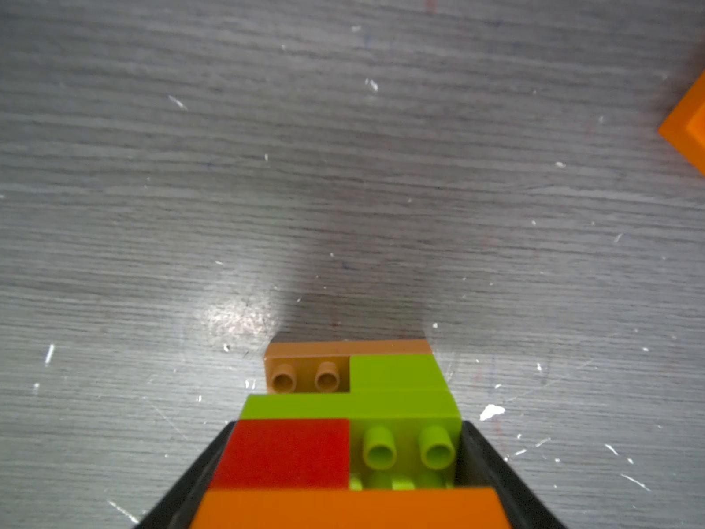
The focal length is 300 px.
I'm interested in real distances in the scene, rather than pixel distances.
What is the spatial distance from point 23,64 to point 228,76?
0.197 ft

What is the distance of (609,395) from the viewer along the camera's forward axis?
124mm

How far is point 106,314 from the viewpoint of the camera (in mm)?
114

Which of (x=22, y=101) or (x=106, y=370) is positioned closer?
(x=22, y=101)

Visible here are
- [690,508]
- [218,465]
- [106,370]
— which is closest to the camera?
[218,465]

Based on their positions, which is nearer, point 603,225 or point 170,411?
point 603,225

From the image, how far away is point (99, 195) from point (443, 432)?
0.129 metres

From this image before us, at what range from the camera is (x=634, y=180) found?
0.099 meters

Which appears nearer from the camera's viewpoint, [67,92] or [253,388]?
[67,92]

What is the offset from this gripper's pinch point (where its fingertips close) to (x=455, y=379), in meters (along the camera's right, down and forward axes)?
(0.040, -0.006, 0.027)

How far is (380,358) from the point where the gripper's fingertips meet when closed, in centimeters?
2.4

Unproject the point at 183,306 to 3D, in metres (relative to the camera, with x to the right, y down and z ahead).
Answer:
(-0.063, 0.015, 0.113)

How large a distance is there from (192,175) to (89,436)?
118mm

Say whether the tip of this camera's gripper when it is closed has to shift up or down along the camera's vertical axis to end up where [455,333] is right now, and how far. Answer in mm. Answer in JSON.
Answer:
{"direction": "up", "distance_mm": 26}

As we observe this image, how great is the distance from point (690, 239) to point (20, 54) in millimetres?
226

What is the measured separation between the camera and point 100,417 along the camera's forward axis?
127mm

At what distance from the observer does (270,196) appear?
10.1 cm

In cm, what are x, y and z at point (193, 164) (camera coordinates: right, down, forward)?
(-5.2, -3.0, 9.8)

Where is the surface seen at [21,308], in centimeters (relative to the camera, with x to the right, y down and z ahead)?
(-12.3, 1.5, 11.3)

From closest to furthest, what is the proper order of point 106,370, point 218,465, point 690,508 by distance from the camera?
point 218,465, point 106,370, point 690,508

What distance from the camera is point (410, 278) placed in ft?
0.358

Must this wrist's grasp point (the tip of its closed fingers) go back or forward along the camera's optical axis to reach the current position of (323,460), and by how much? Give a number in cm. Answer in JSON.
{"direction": "back", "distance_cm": 2.3}

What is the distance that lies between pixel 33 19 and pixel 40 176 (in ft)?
0.138

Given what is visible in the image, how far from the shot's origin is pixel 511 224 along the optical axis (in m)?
0.103

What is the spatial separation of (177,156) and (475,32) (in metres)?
0.099

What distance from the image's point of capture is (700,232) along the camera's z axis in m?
0.104

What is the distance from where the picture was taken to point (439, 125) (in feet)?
0.309
